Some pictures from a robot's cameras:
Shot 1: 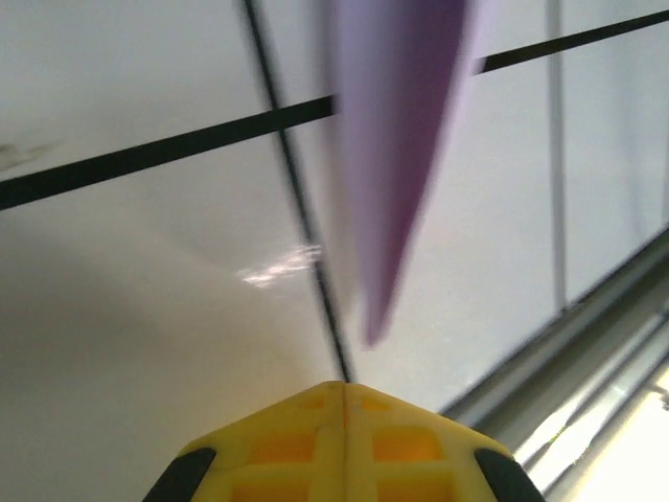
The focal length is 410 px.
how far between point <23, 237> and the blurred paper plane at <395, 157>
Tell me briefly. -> They're about 76 mm apart.
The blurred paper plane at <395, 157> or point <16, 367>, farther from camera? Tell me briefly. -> The farther one is the blurred paper plane at <395, 157>.
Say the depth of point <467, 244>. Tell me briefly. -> I'd estimate 124 mm.
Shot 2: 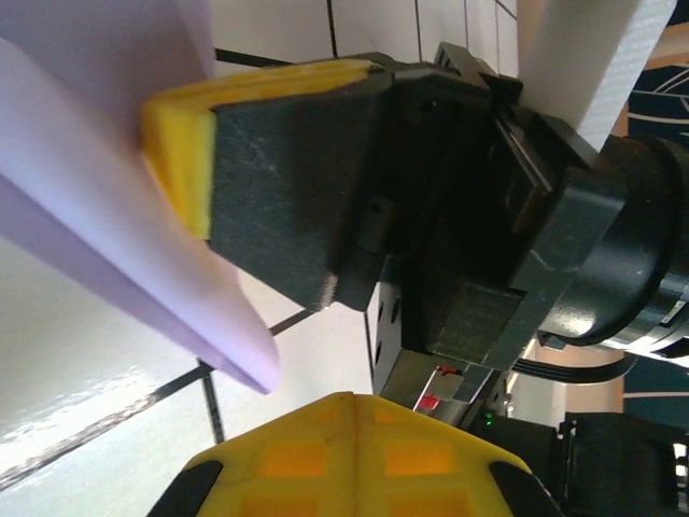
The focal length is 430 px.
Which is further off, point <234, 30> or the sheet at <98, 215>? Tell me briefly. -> That's point <234, 30>.
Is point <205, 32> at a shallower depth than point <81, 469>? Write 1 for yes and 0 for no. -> 0
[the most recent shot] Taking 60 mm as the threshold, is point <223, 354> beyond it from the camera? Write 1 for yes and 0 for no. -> 1
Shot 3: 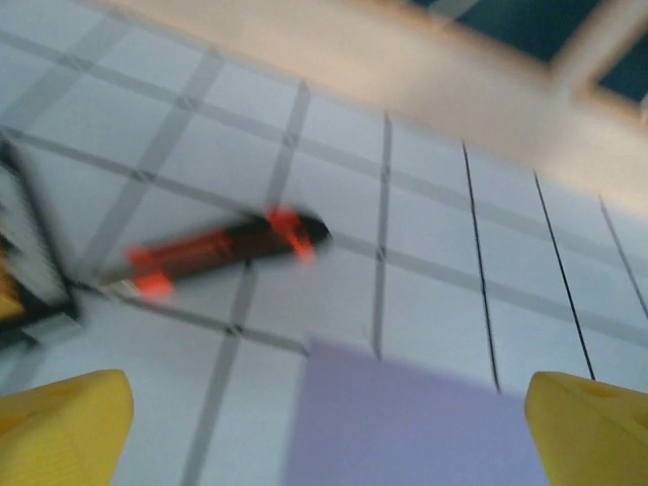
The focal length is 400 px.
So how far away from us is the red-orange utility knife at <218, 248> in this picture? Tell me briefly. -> Looks like 270 mm.
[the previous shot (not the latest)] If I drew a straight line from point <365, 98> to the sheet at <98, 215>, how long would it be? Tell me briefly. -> Close to 76 mm.
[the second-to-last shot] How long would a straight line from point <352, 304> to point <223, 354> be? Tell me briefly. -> Best guess: 55 mm.
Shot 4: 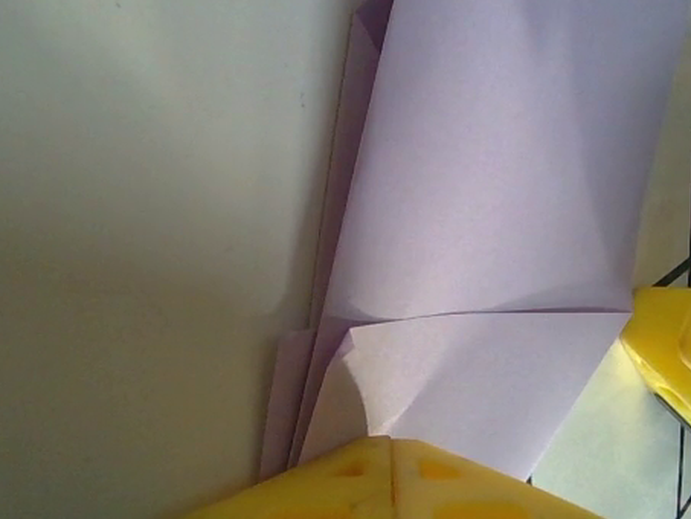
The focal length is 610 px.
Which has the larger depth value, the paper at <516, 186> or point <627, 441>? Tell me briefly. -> Point <627, 441> is the farther one.
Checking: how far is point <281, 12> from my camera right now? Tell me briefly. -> Estimated at 73 mm.
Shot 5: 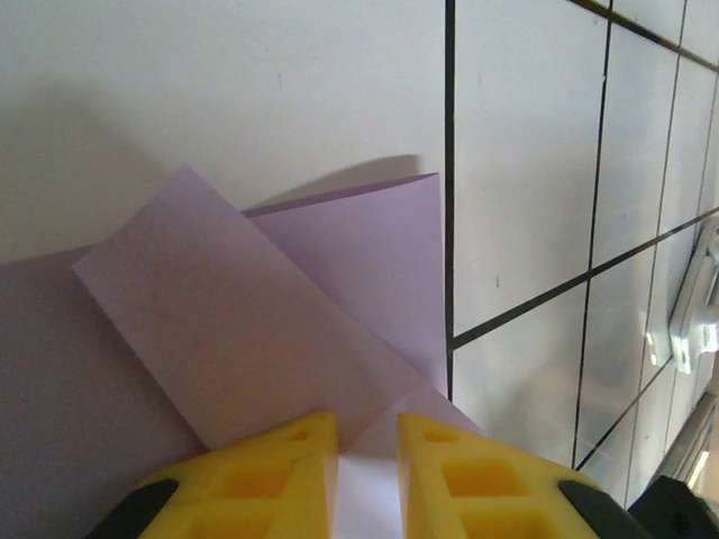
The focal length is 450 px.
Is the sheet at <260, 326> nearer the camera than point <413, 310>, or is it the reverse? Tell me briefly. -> Going with the sheet at <260, 326>.
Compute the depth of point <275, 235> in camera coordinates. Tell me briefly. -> The depth is 80 mm.
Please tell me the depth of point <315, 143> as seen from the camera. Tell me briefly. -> Estimated at 83 mm.
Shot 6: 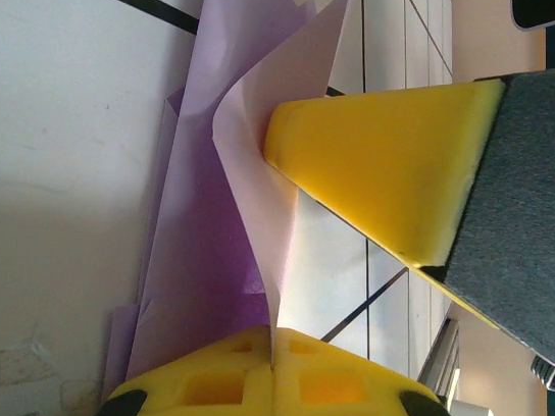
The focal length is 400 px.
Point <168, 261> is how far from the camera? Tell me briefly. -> It's about 84 mm away.
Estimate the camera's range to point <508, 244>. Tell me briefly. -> That's 71 mm.
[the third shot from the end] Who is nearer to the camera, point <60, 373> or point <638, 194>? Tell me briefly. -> Looks like point <60, 373>.
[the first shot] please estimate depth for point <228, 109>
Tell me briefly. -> I'd say 77 mm.
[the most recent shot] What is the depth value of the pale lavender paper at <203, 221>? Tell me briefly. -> I'd say 92 mm.
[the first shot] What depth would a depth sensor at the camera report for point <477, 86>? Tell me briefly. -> Approximately 113 mm.
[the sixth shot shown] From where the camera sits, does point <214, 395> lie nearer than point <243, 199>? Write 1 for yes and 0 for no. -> 1
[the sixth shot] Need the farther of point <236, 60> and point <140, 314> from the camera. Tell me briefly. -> Point <236, 60>, by depth.
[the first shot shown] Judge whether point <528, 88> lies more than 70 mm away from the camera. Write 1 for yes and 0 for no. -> 1
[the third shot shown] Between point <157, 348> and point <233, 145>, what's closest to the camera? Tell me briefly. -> Point <157, 348>, by the look of it.
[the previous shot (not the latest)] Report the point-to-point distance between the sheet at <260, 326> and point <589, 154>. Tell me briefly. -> My estimate is 152 mm.
